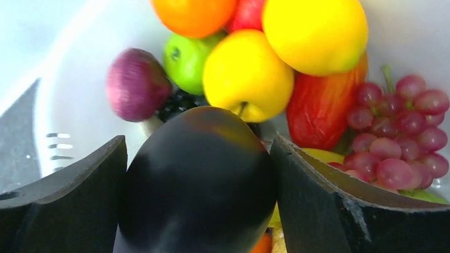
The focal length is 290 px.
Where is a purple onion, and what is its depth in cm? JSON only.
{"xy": [137, 83], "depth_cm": 26.5}
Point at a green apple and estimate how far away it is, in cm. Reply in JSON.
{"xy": [185, 61], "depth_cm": 27.7}
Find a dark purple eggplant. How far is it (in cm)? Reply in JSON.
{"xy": [198, 195], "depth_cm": 11.2}
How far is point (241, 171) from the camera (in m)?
0.121
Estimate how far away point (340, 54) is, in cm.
18.5
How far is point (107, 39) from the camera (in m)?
0.289
